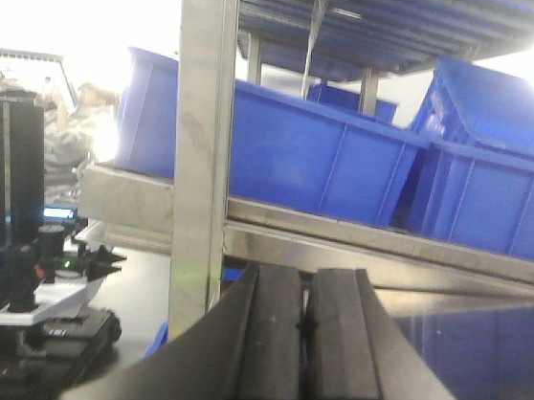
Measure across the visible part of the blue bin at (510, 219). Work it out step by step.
Real size ~ 14.4 cm
Edges: (503, 253), (524, 158)
Size in the image = sqrt((524 - 503)**2 + (253 - 158)**2) = 97 px
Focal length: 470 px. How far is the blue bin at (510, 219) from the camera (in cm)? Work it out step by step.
Depth = focal length * real size / size in the image = 470 * 14.4 / 97 = 69.8 cm
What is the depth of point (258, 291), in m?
0.104
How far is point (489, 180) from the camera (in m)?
0.694
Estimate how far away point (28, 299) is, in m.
1.204
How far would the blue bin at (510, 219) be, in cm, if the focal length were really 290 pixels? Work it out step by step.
Depth = focal length * real size / size in the image = 290 * 14.4 / 97 = 43.1 cm
